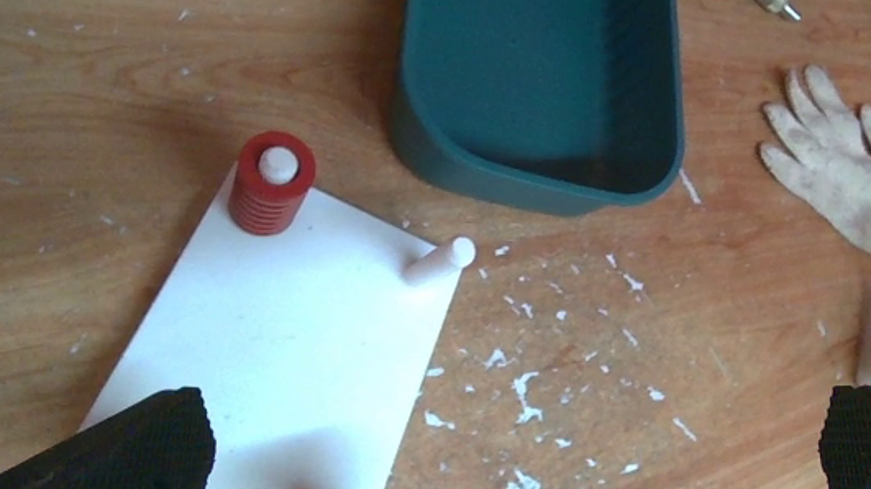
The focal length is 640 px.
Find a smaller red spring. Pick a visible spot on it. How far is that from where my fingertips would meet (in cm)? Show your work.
Where the fingertips would meet: pixel (514, 418), depth ≈ 9.5 cm
Smaller red spring: pixel (263, 209), depth ≈ 25.5 cm
Ahead = object depth - fingertip depth = 25.5 - 9.5 = 16.0 cm
Right of the fingertips ≈ -9.9 cm
Down from the fingertips ≈ -2.7 cm
Straight-line distance = sqrt(ahead^2 + right^2 + down^2) = sqrt(16.0^2 + (-9.9)^2 + (-2.7)^2) = 19.0 cm
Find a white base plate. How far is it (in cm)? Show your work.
Position in the image: (304, 337)
Opposite edges: (150, 311), (395, 454)
Apparent size = sqrt((395 - 150)^2 + (454 - 311)^2) = 284 px
Physical size ≈ 12.0 cm
Depth = focal length * physical size / apparent size = 640 * 12.0 / 284 = 27.0 cm
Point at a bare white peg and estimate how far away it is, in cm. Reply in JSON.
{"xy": [453, 255], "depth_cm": 26.6}
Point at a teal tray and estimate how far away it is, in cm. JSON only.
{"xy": [537, 102], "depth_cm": 39.9}
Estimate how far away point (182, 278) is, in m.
0.269
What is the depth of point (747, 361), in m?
0.410
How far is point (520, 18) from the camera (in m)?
0.415
